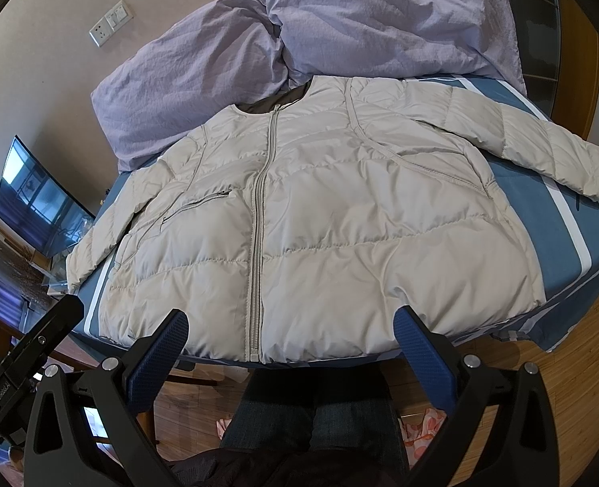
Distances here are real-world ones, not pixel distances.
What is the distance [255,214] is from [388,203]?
5.71 inches

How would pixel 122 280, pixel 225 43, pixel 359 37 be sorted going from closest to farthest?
pixel 122 280 → pixel 359 37 → pixel 225 43

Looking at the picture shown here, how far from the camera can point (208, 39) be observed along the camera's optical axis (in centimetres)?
40.0

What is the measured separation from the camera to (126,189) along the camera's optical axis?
0.46 meters

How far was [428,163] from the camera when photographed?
0.771 ft

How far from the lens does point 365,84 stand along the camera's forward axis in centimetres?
40.9

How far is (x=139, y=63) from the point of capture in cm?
41.2

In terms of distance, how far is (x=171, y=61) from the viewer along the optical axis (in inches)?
16.52

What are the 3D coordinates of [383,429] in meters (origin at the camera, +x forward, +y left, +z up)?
(0.293, -0.135, -0.294)

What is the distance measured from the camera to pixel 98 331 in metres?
0.31

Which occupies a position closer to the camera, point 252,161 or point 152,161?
point 252,161

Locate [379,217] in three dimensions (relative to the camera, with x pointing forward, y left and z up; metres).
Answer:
(0.233, -0.079, 0.026)

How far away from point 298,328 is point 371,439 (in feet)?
0.90

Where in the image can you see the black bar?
[1, 396]

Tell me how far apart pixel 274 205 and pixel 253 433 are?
15.26 inches

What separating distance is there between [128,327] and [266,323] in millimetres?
185

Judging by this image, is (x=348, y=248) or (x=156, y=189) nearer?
(x=348, y=248)

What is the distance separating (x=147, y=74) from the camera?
0.43 m
